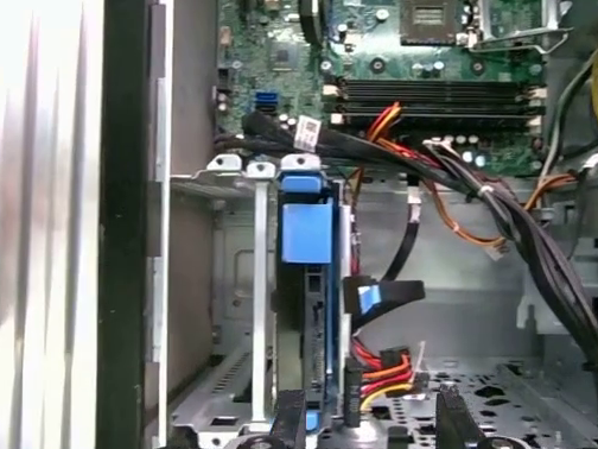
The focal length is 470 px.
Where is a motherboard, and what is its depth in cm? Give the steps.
Location: (343, 25)
Edges: (219, 45), (544, 55)
Size in pixels = sqrt((544 - 219)^2 + (55 - 45)^2) = 325 px
Real size ≈ 24.2 cm
Distance = focal length * real size / size in pixels = 470 * 24.2 / 325 = 35.0 cm
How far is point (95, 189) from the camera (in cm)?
36.5
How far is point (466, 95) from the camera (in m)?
0.344
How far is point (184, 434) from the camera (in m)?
0.201
